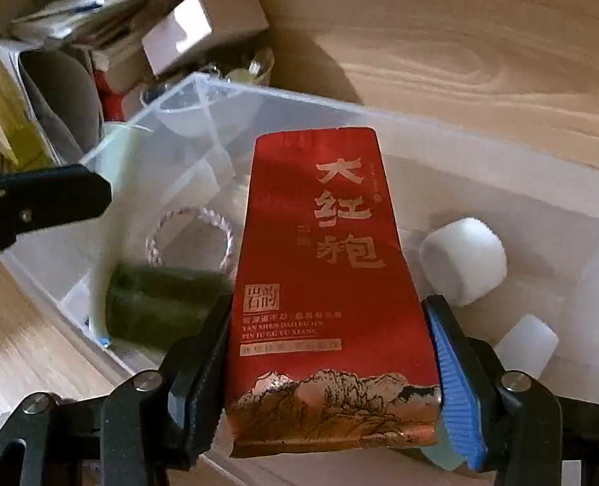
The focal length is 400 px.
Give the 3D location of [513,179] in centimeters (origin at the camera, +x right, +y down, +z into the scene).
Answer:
(9.7, -2.8, 16.0)

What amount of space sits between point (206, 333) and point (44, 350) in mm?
181

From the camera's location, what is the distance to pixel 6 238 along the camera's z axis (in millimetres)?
109

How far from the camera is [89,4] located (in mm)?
225

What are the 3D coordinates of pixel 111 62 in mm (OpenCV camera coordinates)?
(-149, -136, 260)

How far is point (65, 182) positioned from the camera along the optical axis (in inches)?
5.15

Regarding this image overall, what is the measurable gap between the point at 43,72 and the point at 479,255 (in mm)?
315

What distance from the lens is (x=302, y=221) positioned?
5.28 inches

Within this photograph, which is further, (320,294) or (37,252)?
(37,252)

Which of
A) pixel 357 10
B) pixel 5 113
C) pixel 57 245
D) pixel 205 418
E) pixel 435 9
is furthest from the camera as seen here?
pixel 5 113

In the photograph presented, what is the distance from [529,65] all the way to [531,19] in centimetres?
3.3

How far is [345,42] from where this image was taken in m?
0.268

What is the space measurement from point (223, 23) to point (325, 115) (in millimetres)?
120

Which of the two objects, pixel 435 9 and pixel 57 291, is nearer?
pixel 57 291

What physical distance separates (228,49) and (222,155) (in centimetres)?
8.8

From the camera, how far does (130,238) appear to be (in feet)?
0.744

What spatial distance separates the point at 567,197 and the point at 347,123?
0.113 m

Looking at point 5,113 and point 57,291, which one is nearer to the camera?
point 57,291

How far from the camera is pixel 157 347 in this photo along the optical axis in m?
0.156

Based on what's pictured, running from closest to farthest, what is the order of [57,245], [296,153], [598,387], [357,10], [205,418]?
[205,418] → [598,387] → [296,153] → [57,245] → [357,10]

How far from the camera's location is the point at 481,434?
0.065 metres

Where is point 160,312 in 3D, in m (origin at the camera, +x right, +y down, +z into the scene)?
(-0.058, 0.030, 0.158)

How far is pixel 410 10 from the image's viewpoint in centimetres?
22.6
